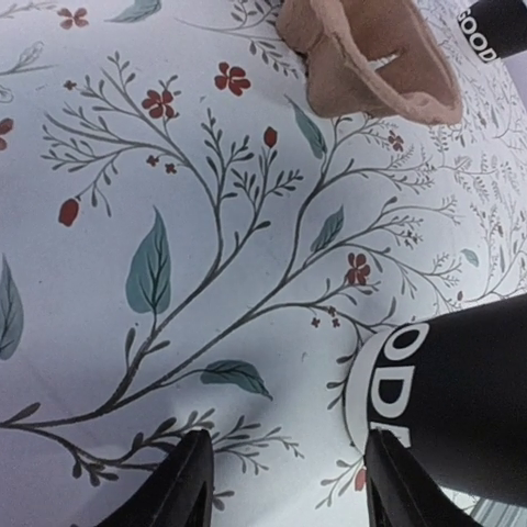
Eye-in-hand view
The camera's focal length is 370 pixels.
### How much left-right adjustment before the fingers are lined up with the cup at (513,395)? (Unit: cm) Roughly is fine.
5 centimetres to the right.

